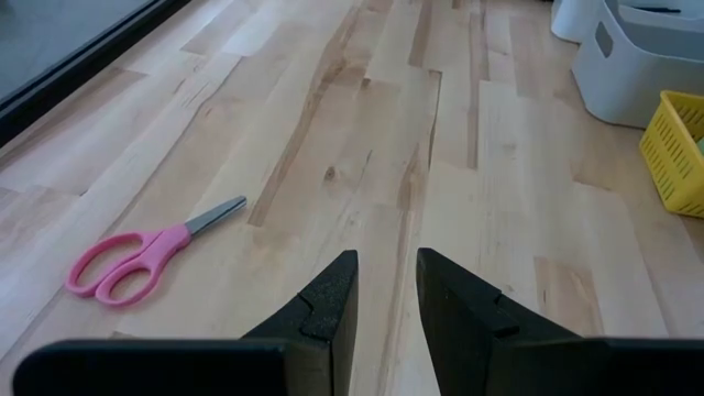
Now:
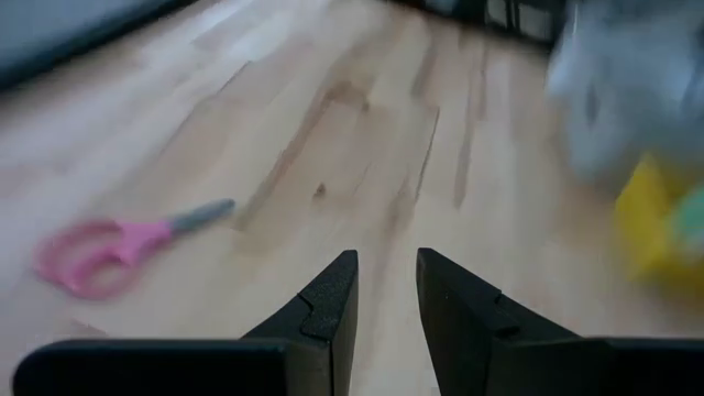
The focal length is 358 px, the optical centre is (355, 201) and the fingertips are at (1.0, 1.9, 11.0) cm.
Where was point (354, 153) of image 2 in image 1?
[359, 132]
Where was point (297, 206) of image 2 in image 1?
[309, 193]
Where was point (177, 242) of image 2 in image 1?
[198, 243]
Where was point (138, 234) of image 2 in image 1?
[157, 243]
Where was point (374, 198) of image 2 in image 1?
[385, 174]
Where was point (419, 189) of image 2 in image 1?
[430, 158]
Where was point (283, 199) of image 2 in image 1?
[294, 188]
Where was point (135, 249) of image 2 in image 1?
[157, 257]
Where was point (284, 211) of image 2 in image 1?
[296, 200]
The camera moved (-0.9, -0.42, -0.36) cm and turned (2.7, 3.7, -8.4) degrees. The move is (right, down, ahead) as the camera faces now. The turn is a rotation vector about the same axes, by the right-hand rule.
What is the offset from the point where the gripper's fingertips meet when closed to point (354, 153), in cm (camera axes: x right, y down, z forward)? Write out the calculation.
In image 1: (359, 132)
Lens distortion: small
Corrected for the turn = (359, 132) rotated by (-2.7, -3.7, 8.4) degrees = (345, 149)
Parallax in x = 345 - 354 = -9 px, too small to triangulate
Depth by eye ~ 35.7 cm
Right of the camera = (x - centre x) * depth / focal length = (354 - 355) * 35.7 / 358 = -0.1 cm
Down from the camera = (y - centre y) * depth / focal length = (153 - 201) * 35.7 / 358 = -4.8 cm
Offset = (right, down, depth) - fingertips = (-0.1, -4.8, 35.7) - (1.0, 1.9, 11.0) = (-1.1, -6.7, 24.7) cm
Between the fingers? no
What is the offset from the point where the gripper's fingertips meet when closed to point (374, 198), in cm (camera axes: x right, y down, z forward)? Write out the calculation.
In image 1: (385, 174)
Lens distortion: small
Corrected for the turn = (385, 174) rotated by (-2.7, -3.7, 8.4) degrees = (364, 194)
Parallax in x = 364 - 374 = -10 px
Pixels from centre = 364 - 355 = 9 px
Depth = (focal length * move right - pixels from centre * move ahead) / parallax = (358 * (-0.9) - 9 * (-0.36)) / (-10) = (-322.2 - (-3.24)) / (-10) = -318.96 / (-10) = 31.9 cm
Right of the camera = (x - centre x) * depth / focal length = (374 - 355) * 31.9 / 358 = 1.7 cm
Down from the camera = (y - centre y) * depth / focal length = (198 - 201) * 31.9 / 358 = -0.3 cm
Offset = (right, down, depth) - fingertips = (1.7, -0.3, 31.9) - (1.0, 1.9, 11.0) = (0.7, -2.2, 20.9) cm
Between the fingers? no
